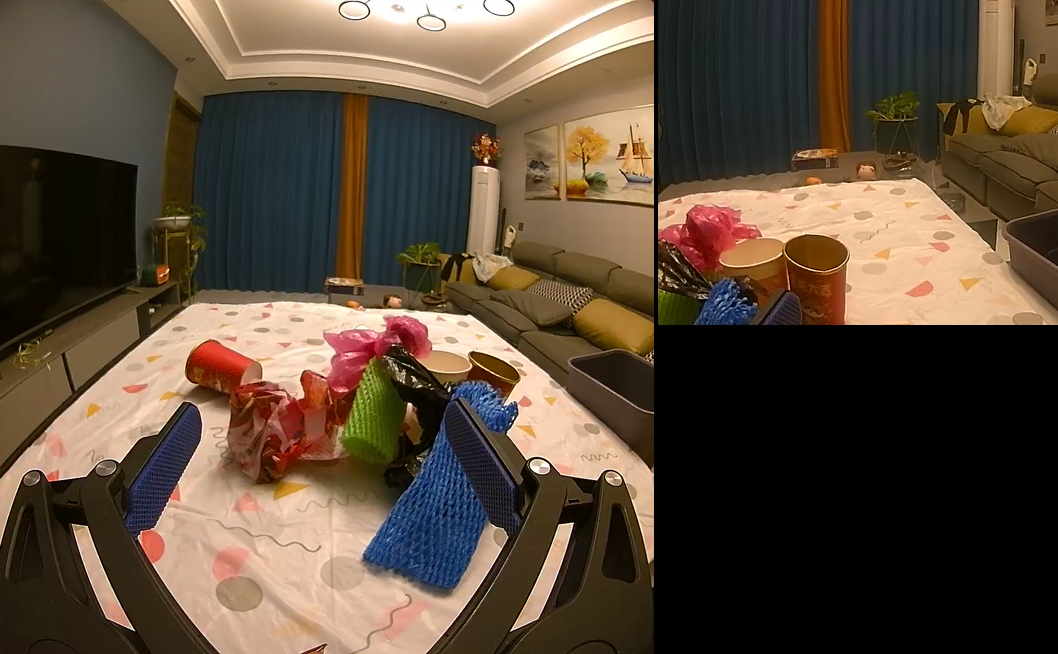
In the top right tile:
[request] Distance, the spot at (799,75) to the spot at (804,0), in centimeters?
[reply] 72.2 cm
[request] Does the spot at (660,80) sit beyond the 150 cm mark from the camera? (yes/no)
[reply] Yes
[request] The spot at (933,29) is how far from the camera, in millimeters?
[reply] 3437 mm
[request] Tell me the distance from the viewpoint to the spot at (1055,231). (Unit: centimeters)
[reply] 46.2 cm
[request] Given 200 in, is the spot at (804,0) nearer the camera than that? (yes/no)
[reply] Yes
